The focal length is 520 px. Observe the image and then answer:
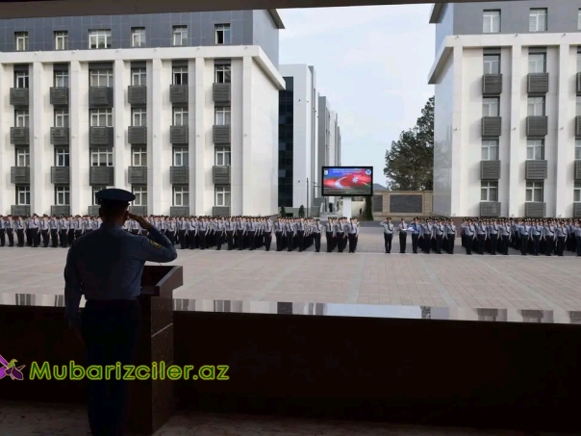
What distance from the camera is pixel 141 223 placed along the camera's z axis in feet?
11.1

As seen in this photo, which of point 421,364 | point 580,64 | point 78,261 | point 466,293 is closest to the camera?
point 78,261

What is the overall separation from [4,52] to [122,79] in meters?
8.09

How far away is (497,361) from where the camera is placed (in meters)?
3.84

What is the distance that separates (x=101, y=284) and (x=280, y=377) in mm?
1687

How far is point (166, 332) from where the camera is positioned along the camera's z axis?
154 inches

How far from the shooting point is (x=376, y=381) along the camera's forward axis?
4.00 metres

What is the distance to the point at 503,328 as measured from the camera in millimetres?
3802

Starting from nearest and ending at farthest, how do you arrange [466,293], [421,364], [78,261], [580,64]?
[78,261] → [421,364] → [466,293] → [580,64]

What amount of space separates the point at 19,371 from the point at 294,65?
51.8 meters

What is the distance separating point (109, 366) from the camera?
3137 millimetres

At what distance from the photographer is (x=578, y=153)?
29190 mm

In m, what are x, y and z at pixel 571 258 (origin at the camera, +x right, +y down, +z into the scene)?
(10.67, 1.53, 19.47)

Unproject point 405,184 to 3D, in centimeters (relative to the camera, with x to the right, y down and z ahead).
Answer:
(1415, -415, 6336)

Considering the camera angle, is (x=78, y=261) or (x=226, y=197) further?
(x=226, y=197)

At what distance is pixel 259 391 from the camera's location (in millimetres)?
4138

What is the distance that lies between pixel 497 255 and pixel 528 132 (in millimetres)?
11947

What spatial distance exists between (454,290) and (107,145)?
26.4m

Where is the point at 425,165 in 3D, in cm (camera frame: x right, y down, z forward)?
(1599, -626, 6085)

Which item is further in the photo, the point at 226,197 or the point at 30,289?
the point at 226,197

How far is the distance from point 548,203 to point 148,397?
99.2ft

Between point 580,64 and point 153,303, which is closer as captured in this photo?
point 153,303

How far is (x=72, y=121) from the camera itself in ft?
106
